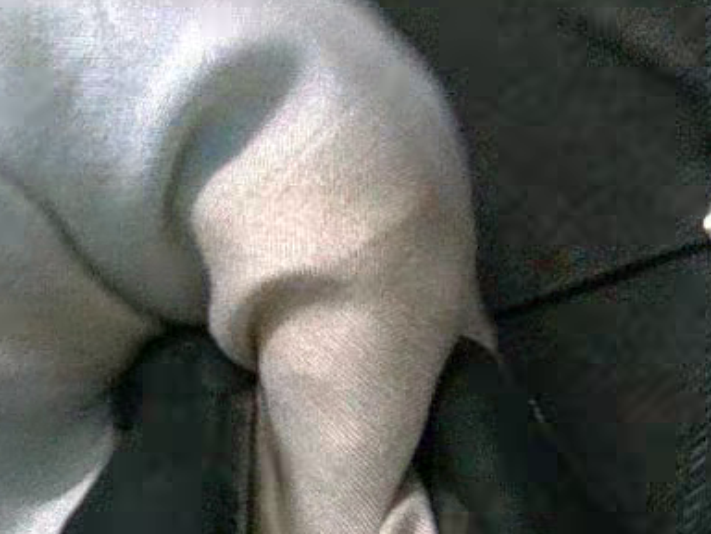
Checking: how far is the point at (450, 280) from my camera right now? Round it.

8 cm

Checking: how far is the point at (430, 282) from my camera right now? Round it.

7 cm

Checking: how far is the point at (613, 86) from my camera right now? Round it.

19 cm

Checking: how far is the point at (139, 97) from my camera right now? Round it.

7 cm

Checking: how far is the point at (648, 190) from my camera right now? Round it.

18 cm

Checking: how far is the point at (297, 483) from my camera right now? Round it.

7 cm

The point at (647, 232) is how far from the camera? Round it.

18 cm

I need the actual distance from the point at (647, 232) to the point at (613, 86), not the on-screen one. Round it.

4 cm

